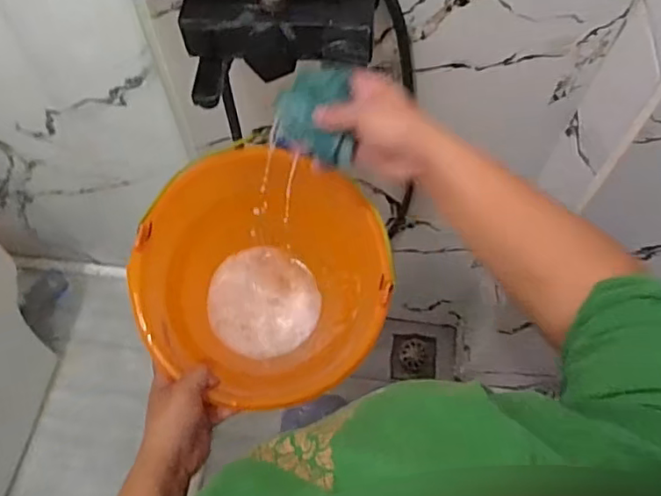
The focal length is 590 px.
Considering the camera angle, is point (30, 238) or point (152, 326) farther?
point (30, 238)

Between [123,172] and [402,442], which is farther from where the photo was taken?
[123,172]

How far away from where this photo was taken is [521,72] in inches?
27.81

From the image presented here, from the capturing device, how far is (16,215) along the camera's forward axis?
1333 millimetres

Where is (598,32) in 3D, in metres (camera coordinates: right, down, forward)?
(0.297, -0.239, 0.643)

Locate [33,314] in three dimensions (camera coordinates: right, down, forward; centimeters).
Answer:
(-72.6, 16.2, 143.5)

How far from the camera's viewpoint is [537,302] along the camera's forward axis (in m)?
0.468

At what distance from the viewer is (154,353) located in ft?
1.828

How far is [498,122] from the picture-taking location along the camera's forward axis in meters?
0.761

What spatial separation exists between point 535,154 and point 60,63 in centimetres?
70.8

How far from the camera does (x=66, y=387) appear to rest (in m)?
1.396

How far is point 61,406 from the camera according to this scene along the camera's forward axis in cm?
137.7

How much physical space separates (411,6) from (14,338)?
103.6 cm

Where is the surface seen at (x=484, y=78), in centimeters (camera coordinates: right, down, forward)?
(19.0, -21.1, 71.9)

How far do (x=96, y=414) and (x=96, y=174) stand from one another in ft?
1.900

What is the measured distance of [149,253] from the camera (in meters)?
0.576

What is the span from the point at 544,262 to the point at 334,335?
270 mm

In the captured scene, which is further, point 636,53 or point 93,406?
point 93,406

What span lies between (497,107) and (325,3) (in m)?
0.268

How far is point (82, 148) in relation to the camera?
1.065 metres

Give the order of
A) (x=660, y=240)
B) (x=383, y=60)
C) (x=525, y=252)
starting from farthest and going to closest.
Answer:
1. (x=660, y=240)
2. (x=383, y=60)
3. (x=525, y=252)

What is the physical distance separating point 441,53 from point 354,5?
14.1 cm

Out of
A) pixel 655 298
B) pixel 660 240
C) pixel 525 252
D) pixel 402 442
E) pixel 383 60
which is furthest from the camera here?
pixel 660 240
